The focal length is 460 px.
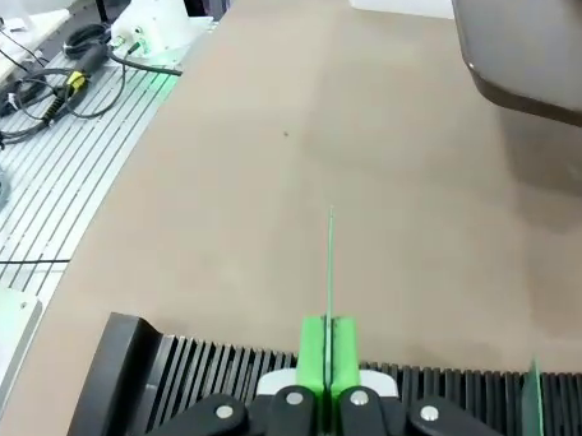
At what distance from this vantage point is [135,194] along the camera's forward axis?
19.12 inches

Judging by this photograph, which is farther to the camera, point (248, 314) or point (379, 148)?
point (379, 148)

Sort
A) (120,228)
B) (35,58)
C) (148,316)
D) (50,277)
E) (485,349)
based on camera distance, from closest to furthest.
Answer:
(485,349) < (148,316) < (120,228) < (50,277) < (35,58)

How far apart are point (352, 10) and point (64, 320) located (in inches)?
26.53

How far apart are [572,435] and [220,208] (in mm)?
381

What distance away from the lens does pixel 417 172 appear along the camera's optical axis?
47.7 centimetres

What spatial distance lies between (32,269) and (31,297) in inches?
2.39

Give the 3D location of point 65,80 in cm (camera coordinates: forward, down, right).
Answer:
(86.8, -29.1, -48.5)

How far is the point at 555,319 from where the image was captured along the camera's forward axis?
34.9 cm

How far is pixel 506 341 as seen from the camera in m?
0.34

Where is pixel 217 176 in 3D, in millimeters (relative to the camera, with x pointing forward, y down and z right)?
(494, -45, -80)

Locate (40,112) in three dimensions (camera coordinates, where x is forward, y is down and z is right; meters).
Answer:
(0.861, -0.224, -0.540)

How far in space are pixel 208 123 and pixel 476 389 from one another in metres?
0.43

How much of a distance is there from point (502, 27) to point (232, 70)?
1.274 ft

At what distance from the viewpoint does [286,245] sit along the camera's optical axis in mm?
425

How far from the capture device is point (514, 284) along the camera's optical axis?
37.6 centimetres

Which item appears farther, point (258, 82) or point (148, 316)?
point (258, 82)

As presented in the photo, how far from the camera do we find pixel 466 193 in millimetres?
453

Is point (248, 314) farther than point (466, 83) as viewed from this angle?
No

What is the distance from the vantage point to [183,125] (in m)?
0.56

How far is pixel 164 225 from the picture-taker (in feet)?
1.48

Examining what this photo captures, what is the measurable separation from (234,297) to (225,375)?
0.08 metres

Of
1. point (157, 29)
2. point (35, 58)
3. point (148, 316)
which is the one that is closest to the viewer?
point (148, 316)
